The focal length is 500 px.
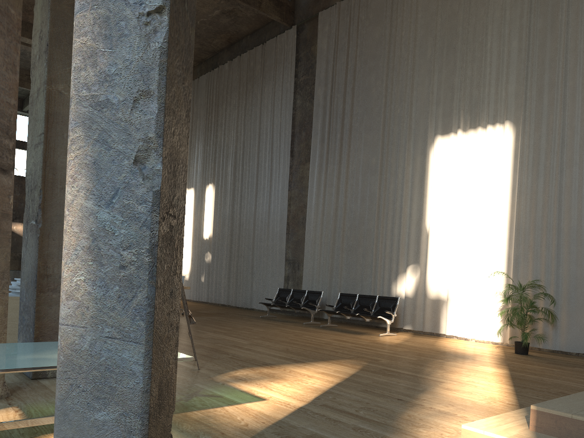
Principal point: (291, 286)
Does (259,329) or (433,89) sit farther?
(433,89)

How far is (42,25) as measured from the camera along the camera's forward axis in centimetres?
484

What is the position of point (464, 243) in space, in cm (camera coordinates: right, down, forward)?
(362, -90, 1051)

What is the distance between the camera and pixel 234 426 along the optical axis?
363cm

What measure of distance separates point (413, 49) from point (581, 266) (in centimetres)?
629

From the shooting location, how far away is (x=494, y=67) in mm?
10124

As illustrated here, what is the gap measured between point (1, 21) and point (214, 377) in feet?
11.9

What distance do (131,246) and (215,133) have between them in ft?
57.7

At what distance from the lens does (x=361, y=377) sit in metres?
5.79

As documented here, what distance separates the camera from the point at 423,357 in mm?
7720

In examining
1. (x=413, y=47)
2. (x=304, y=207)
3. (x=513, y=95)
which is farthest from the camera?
(x=304, y=207)

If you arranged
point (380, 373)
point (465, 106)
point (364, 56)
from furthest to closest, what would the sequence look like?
1. point (364, 56)
2. point (465, 106)
3. point (380, 373)

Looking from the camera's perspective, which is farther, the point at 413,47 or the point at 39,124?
the point at 413,47

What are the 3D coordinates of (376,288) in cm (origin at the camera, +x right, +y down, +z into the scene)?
(206, 4, 1222)

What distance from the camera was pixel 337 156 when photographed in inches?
528

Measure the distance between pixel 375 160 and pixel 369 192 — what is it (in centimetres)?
79

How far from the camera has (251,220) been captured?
16430mm

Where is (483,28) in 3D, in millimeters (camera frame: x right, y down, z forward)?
(3941, -5310, 10293)

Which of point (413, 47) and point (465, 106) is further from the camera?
point (413, 47)

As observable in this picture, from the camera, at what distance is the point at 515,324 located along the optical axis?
9.64 meters

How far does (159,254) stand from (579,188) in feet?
30.2

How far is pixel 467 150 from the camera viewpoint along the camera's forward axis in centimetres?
1052

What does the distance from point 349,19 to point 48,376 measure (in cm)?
1221
